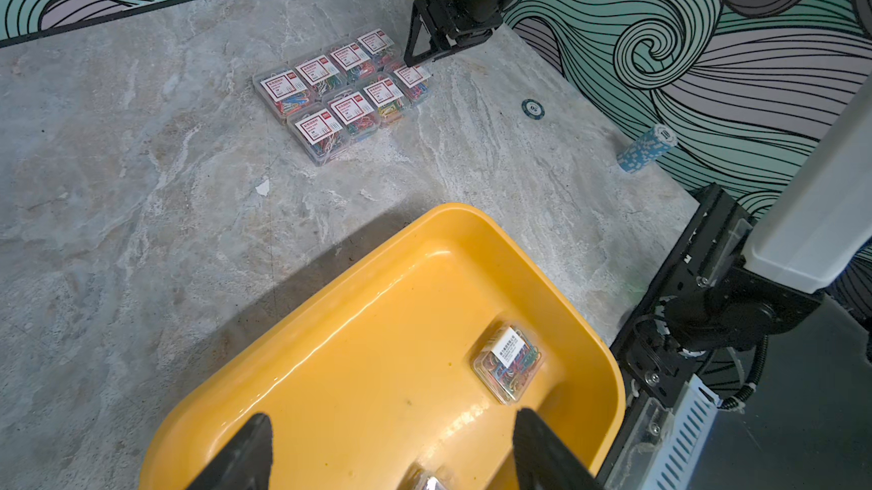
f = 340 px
For the next grasp on the shallow yellow-orange plastic tray seen at <359, 377>, shift left or shift right? Use a full sentence.
=> To center on the shallow yellow-orange plastic tray seen at <359, 377>, the arm must translate left.
Find the distance between the shallow yellow-orange plastic tray seen at <359, 377> and the camera. Use a full sentence.
=> From where the picture was taken, the shallow yellow-orange plastic tray seen at <359, 377> is about 323 mm away.
